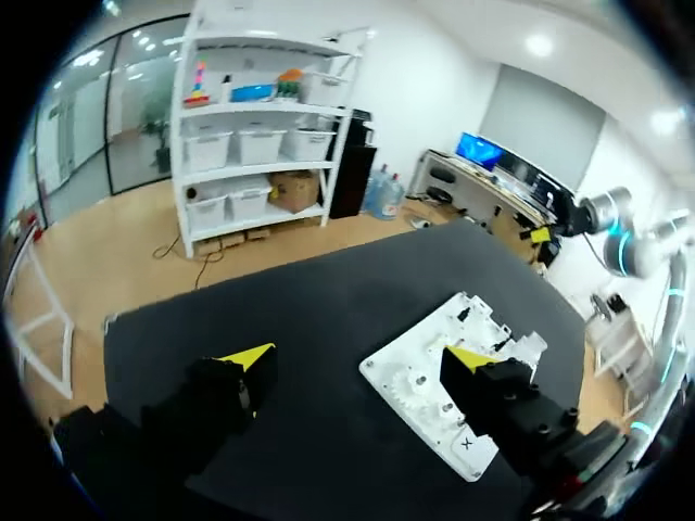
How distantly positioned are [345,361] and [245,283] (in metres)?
0.204

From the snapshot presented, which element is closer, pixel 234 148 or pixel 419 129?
pixel 234 148

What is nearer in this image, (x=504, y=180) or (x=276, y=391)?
(x=276, y=391)

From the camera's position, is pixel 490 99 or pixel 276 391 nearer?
pixel 276 391

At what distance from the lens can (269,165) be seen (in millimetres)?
1275

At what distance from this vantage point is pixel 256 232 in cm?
151.5

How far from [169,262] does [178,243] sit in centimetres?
19.4

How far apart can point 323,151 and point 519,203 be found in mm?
2092

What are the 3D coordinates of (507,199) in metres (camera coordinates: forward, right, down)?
(2.005, 1.606, -0.712)

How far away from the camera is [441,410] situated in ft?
0.730

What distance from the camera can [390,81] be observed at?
170.0 cm

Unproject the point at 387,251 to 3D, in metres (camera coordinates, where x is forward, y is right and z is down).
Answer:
(0.531, 0.068, -0.033)

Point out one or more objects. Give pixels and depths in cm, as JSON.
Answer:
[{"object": "board", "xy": [418, 384], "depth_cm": 24.6}]

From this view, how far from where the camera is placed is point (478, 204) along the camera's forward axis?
9.209 feet

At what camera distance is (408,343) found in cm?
33.5

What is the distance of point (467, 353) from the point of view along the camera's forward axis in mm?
94

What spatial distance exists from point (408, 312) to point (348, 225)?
65.38 inches

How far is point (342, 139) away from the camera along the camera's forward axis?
147.5cm
